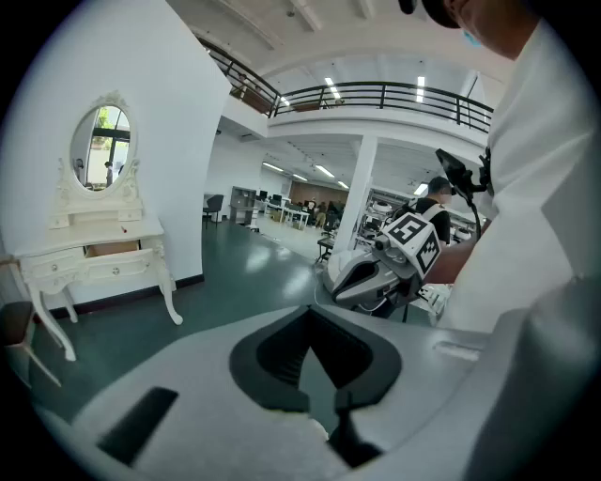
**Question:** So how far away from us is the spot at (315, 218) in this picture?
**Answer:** About 18.0 ft from the camera.

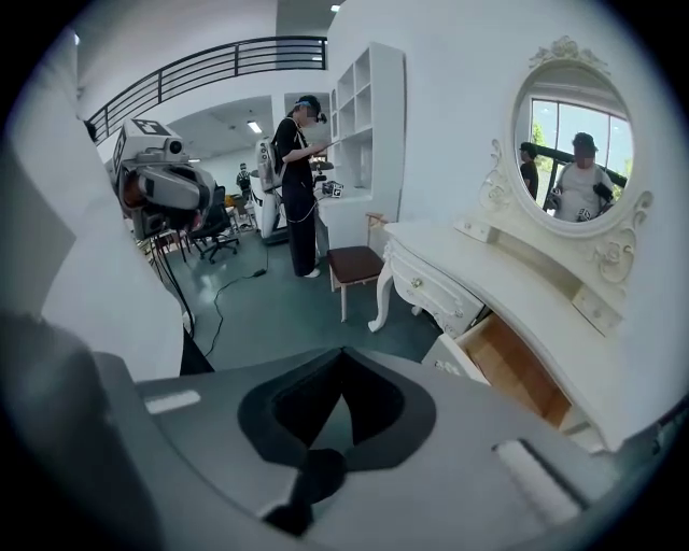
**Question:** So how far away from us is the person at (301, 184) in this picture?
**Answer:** About 4.1 ft from the camera.

